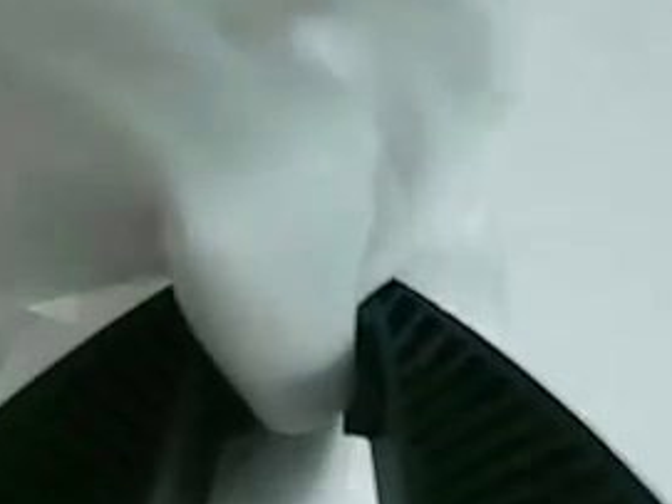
1. Which one is deeper in the image, point x=45, y=463 or point x=509, y=299?
point x=509, y=299
2. Which one is deeper in the image, point x=544, y=316 or point x=105, y=383?
point x=544, y=316
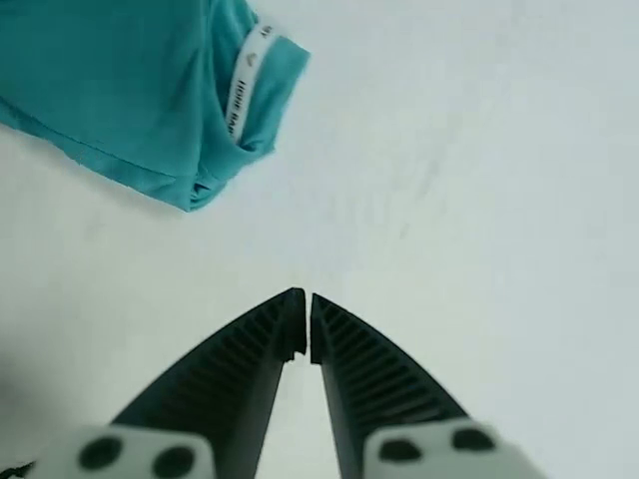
3. Which one is deeper in the image, the bare white table located at x=479, y=150 or point x=114, y=150?
the bare white table located at x=479, y=150
4. Which one is deeper in the image, point x=105, y=459 or point x=310, y=127?
point x=310, y=127
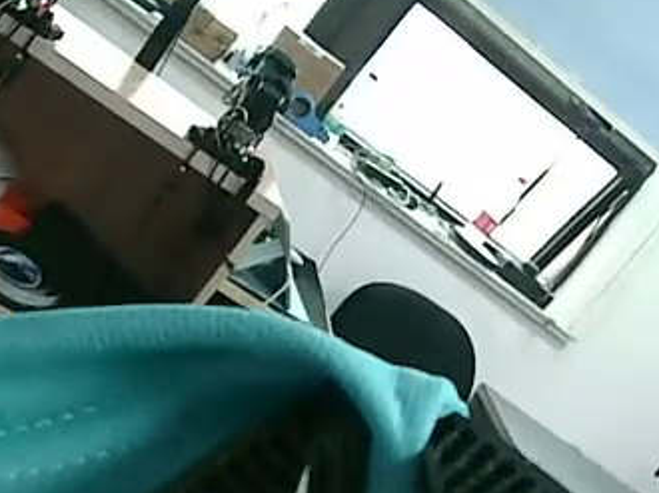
5. Which one is deeper in the image, point x=168, y=168 or point x=574, y=266?
point x=574, y=266
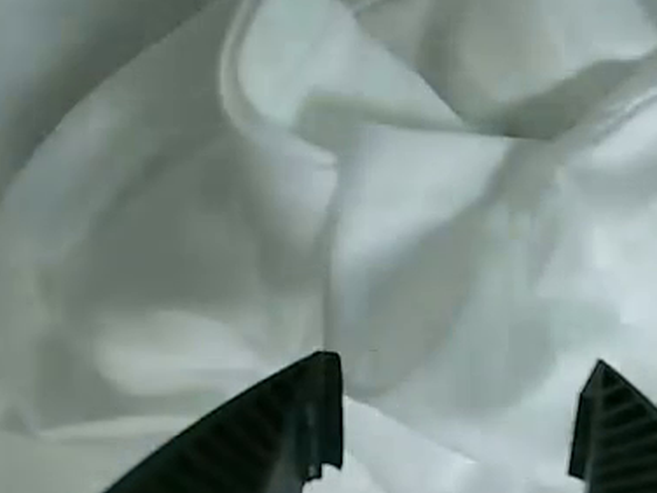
6. Which one is deeper in the image, point x=612, y=86 or point x=617, y=415?
point x=612, y=86
